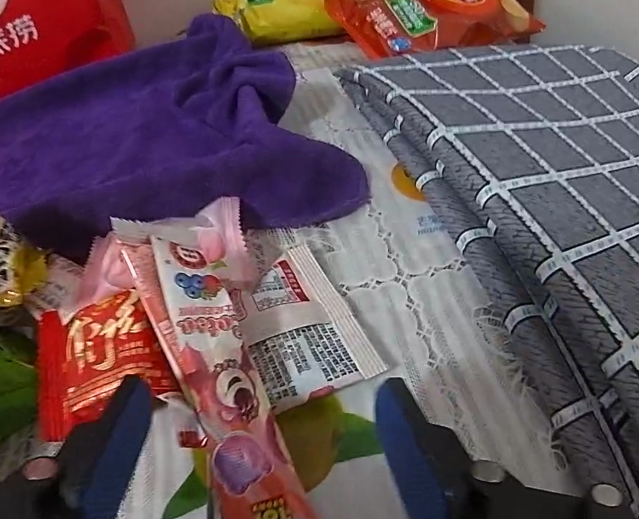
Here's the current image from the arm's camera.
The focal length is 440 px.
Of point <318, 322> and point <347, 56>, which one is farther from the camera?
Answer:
My answer is point <347, 56>.
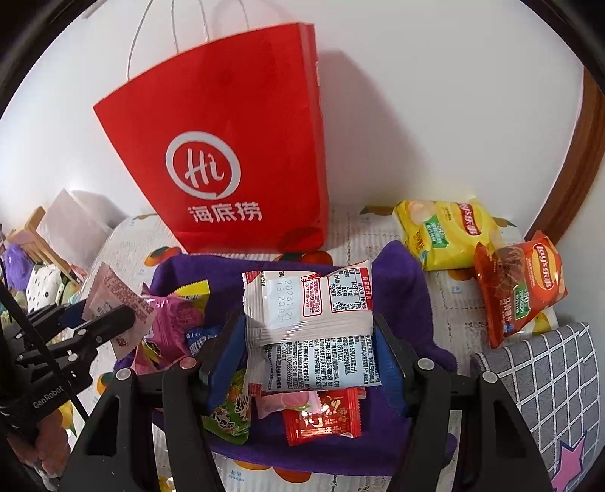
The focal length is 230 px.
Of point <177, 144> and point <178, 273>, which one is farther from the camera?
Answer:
My answer is point <178, 273>.
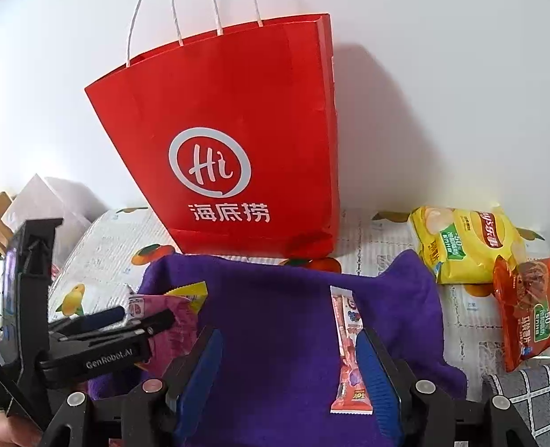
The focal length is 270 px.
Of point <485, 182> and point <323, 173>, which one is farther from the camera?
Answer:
My answer is point <485, 182>.
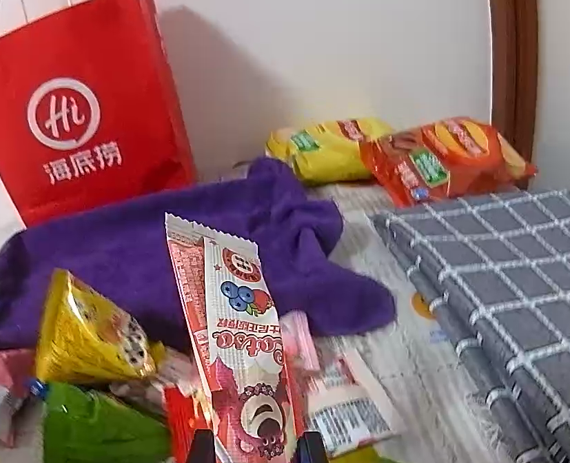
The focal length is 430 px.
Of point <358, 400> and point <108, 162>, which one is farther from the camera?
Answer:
My answer is point <108, 162>.
